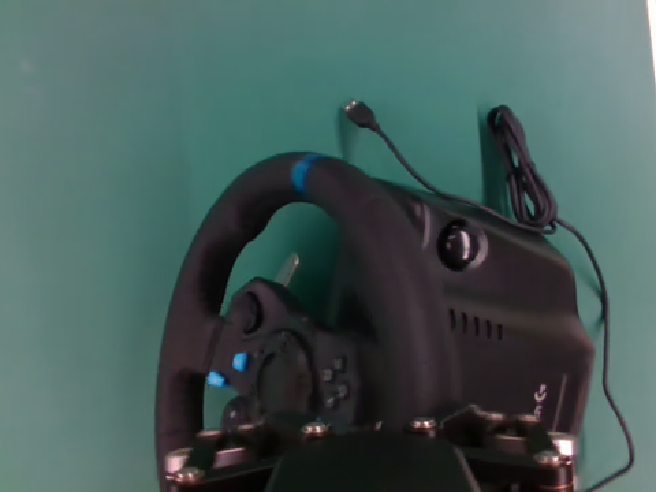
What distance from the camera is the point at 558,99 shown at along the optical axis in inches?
20.34

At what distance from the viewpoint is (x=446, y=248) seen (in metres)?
0.378

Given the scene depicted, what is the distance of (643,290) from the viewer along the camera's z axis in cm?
52.7

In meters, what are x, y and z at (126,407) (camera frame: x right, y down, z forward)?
(-0.178, 0.144, 0.563)

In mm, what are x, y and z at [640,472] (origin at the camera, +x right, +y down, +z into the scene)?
(282, 205, 539)

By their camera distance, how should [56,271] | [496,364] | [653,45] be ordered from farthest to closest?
[56,271] → [653,45] → [496,364]

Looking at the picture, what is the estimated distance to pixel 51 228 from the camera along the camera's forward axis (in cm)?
55.5

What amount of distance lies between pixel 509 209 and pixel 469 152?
0.060 m

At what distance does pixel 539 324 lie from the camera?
1.353 feet

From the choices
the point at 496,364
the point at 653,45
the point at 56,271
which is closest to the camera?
the point at 496,364

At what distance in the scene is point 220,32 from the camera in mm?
531

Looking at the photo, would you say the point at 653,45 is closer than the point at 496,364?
No

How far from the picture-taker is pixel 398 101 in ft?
1.721

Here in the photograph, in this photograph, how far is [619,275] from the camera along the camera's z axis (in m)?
0.526

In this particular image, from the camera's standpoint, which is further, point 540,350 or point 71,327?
point 71,327

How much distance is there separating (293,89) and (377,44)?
0.081m

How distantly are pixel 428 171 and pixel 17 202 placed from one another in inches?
13.96

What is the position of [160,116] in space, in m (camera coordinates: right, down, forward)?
(-0.142, -0.110, 0.541)

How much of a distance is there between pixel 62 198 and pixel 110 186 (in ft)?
0.140

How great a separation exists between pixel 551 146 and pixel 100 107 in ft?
1.266

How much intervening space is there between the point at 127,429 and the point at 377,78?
1.242ft

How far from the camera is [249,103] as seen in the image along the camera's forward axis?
534mm

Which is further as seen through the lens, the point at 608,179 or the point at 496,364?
the point at 608,179
